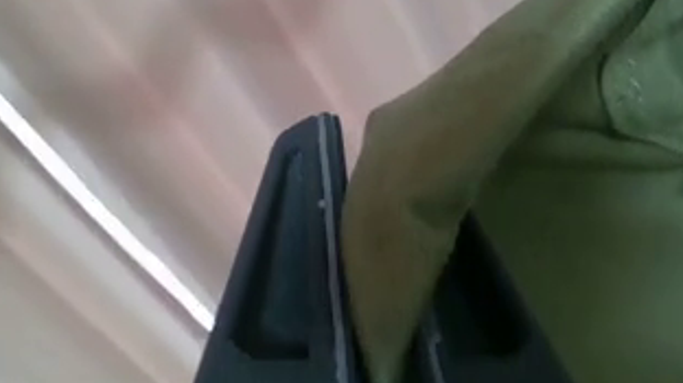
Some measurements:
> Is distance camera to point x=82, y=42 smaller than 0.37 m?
No.
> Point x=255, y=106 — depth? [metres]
0.708 m.
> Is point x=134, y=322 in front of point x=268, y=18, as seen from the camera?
No.
